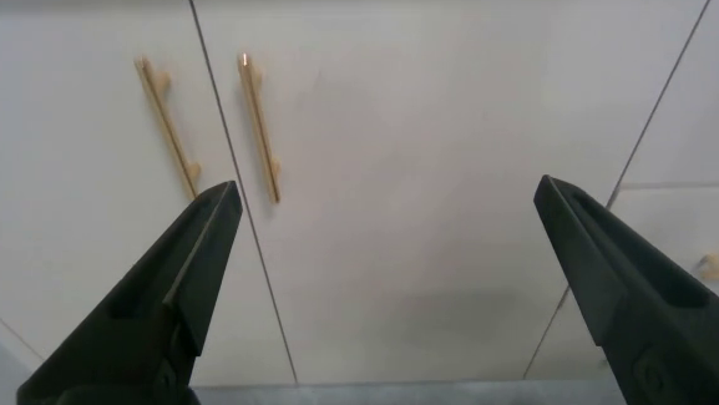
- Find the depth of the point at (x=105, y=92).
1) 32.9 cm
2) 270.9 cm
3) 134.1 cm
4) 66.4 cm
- 1
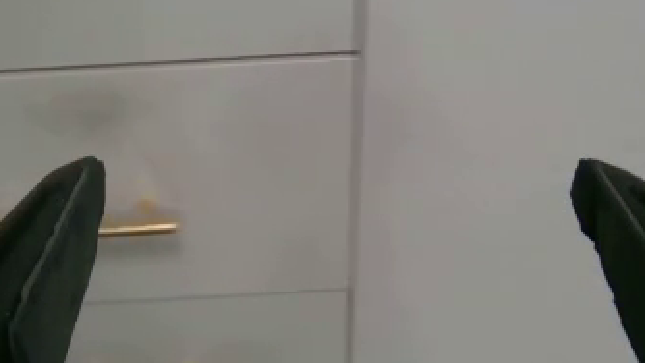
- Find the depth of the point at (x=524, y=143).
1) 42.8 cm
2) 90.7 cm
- 1
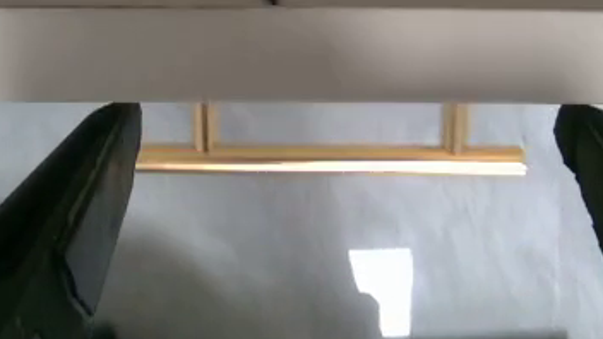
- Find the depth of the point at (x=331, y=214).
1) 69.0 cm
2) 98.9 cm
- 1
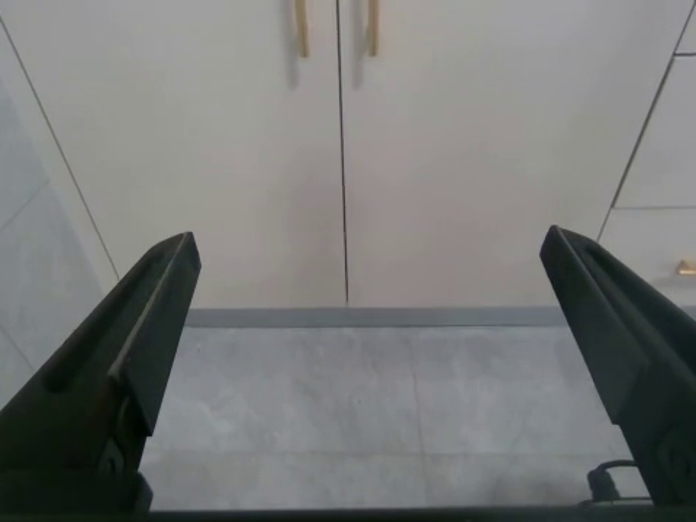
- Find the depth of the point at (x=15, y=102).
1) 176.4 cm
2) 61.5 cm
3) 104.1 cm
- 2
